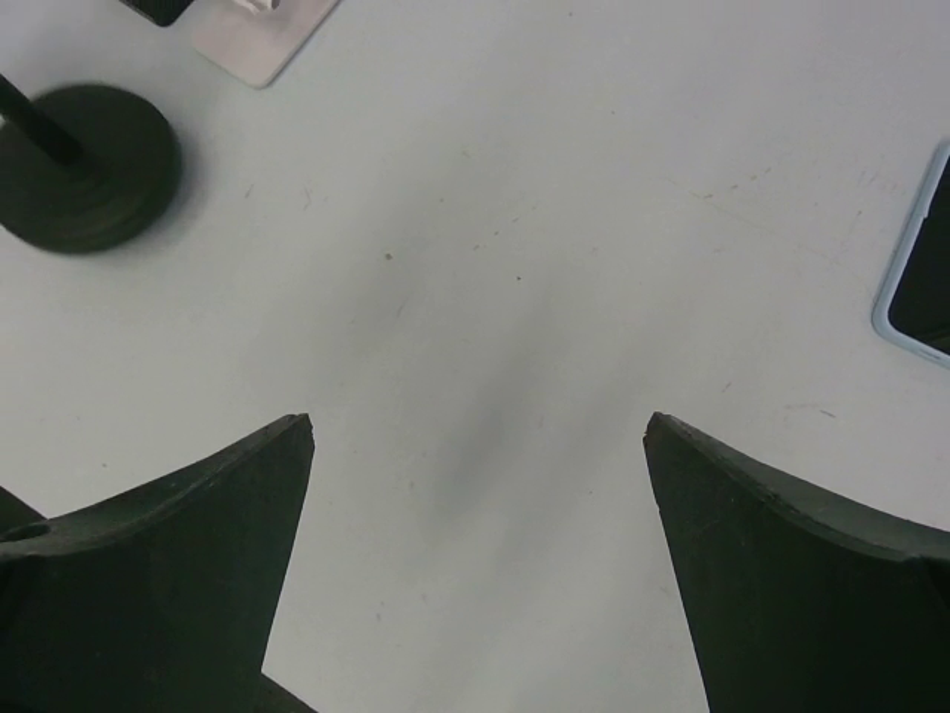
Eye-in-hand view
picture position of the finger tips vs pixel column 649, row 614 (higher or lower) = higher
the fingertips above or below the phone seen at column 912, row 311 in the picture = below
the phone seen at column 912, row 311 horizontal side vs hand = right
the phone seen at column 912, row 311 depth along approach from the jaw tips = 0.167 m
